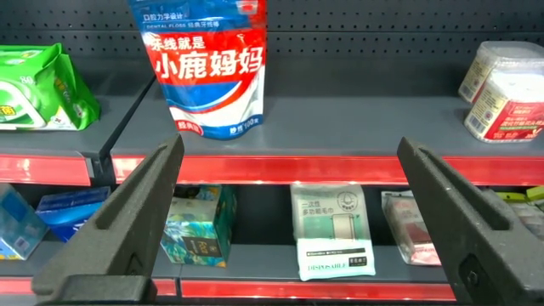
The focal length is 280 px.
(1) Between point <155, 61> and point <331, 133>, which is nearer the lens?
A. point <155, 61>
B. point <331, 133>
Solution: A.
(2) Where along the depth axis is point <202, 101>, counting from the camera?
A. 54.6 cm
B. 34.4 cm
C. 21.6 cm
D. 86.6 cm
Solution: B.
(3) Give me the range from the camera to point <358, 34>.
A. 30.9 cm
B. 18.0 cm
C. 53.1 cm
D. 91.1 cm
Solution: C.
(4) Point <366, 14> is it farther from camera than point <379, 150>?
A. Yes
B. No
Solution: A.
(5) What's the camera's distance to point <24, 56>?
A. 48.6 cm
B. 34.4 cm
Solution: B.
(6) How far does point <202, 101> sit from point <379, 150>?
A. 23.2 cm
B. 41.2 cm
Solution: A.
